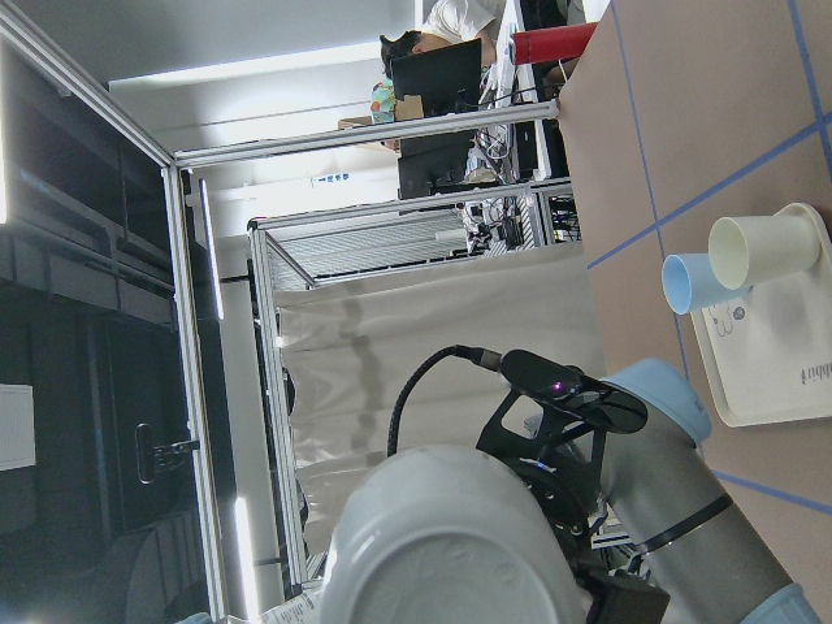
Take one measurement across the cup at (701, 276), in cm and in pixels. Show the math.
Physical size ≈ 6.2 cm
Endpoints: (695, 254), (710, 304)
Apparent size = sqrt((710 - 695)^2 + (304 - 254)^2) = 52 px
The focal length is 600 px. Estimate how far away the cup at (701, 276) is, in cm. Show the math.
Depth = focal length * physical size / apparent size = 600 * 6.2 / 52 = 71.5 cm
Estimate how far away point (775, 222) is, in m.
0.612
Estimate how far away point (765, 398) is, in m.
0.748
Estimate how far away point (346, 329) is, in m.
1.950
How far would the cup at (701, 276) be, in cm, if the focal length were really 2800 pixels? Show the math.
Depth = focal length * physical size / apparent size = 2800 * 6.2 / 52 = 333.8 cm
